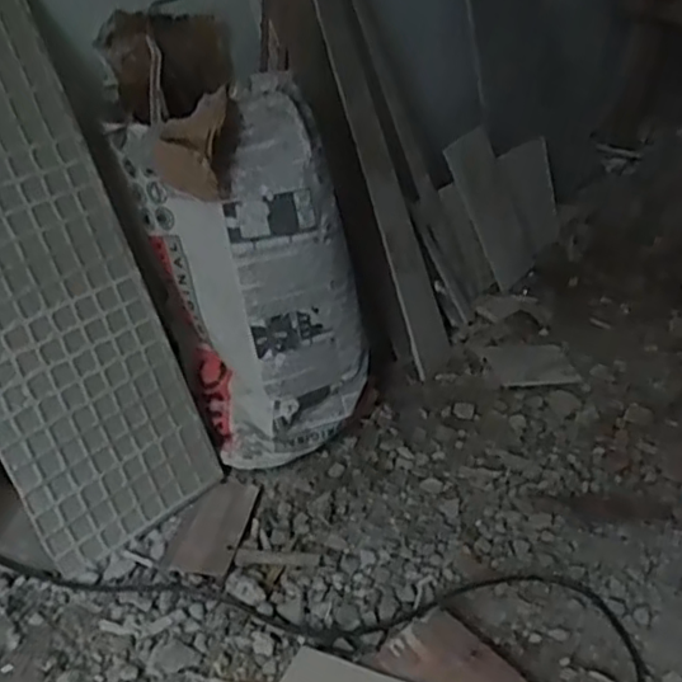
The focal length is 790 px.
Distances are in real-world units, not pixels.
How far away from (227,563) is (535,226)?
0.96 metres

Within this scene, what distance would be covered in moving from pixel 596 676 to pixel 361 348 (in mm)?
485

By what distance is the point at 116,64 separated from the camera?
0.96 meters

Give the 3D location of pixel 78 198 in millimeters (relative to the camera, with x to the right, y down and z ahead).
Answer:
(-290, -157, 889)

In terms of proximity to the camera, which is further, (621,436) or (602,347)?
(602,347)

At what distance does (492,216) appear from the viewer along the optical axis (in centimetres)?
145.2

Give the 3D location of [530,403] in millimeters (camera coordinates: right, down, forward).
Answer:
(276, 91, 1135)

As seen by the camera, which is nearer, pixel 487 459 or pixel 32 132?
pixel 32 132

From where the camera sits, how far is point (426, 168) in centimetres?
133.9

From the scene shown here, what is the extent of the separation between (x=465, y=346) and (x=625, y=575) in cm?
50.1

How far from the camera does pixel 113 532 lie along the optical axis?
0.90 metres

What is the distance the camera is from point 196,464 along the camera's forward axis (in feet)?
3.21

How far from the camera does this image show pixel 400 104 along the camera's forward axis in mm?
1307

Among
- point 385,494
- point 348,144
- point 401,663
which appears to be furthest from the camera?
point 348,144

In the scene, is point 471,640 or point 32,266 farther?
point 32,266

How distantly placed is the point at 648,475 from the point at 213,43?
80.9 cm

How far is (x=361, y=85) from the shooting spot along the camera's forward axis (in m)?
1.22

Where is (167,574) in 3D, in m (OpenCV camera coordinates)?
(-0.190, 0.256, 0.869)

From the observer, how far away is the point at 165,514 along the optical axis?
94.6 cm

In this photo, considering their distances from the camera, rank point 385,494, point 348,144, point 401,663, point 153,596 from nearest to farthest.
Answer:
point 401,663, point 153,596, point 385,494, point 348,144

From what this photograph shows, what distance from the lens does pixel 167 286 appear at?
103.7 cm

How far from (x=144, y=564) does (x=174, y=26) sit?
0.66m

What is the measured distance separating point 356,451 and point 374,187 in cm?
42.1
